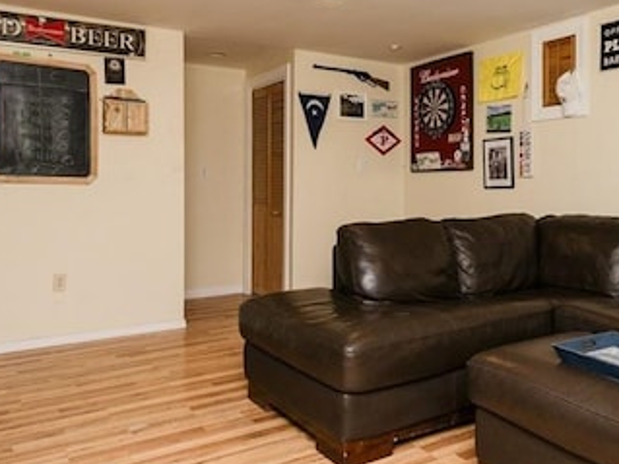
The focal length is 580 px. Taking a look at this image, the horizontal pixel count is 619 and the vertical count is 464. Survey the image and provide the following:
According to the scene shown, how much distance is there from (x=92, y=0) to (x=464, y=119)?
2.79m

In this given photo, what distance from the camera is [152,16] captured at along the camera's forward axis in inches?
155

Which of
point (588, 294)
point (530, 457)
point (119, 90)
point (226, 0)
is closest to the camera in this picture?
point (530, 457)

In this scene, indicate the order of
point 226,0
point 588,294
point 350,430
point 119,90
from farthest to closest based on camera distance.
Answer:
point 119,90
point 226,0
point 588,294
point 350,430

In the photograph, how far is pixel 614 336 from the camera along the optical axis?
1995 millimetres

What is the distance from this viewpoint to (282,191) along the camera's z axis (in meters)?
5.04

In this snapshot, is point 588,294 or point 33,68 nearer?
point 588,294

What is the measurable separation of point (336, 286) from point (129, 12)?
229cm

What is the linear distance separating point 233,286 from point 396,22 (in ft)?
9.93

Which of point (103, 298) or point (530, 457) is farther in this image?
point (103, 298)

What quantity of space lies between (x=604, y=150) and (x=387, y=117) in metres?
2.18

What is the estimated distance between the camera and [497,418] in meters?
1.95

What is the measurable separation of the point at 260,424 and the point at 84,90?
2.61 metres

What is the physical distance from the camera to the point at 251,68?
18.2 ft

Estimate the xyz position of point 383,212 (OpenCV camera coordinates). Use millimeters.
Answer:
(698, -187, 5302)

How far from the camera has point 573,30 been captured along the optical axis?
3.64 meters

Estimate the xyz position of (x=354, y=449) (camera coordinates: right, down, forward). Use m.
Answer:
(0.18, 0.83, 2.29)

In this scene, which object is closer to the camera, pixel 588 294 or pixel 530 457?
pixel 530 457

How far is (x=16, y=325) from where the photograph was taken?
4.06m

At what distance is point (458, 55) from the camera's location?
182 inches

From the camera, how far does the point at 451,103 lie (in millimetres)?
4729

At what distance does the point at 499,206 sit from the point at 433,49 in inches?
56.4

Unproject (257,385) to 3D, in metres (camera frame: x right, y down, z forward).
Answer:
(-0.23, 0.73, 2.91)
